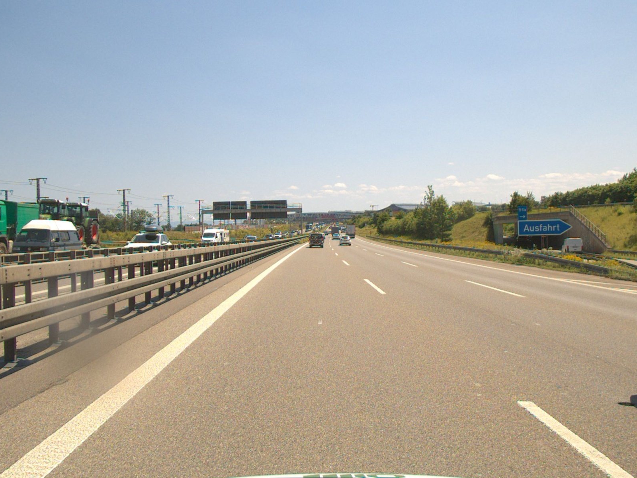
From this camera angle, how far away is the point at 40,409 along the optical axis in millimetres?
5594

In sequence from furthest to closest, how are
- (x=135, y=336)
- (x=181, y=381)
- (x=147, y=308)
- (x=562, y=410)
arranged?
1. (x=147, y=308)
2. (x=135, y=336)
3. (x=181, y=381)
4. (x=562, y=410)

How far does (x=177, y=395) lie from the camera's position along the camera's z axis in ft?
20.0

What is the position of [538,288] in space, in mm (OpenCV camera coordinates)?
(6682, 1430, 19570)

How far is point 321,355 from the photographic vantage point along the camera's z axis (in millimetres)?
8350

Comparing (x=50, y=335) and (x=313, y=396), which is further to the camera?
(x=50, y=335)

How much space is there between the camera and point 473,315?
12.5m

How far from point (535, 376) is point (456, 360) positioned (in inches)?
42.7

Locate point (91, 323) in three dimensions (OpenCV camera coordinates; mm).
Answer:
(-3677, 1308, 10433)

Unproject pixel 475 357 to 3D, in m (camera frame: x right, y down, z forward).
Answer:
(2.02, 1.44, 8.25)

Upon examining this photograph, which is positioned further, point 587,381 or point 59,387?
point 587,381

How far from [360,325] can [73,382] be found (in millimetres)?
5518

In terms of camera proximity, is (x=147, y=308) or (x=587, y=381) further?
(x=147, y=308)

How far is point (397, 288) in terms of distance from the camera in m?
18.9

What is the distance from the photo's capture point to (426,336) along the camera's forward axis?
990 cm

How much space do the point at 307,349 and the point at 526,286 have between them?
1360 centimetres

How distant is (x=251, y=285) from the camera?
65.3 feet

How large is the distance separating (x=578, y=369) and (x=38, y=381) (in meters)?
6.00

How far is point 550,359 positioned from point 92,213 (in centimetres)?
4571

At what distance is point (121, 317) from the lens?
11.9m

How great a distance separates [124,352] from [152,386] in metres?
2.09

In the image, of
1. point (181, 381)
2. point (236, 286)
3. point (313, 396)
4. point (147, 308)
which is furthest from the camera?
point (236, 286)

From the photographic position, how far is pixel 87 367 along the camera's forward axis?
741 cm
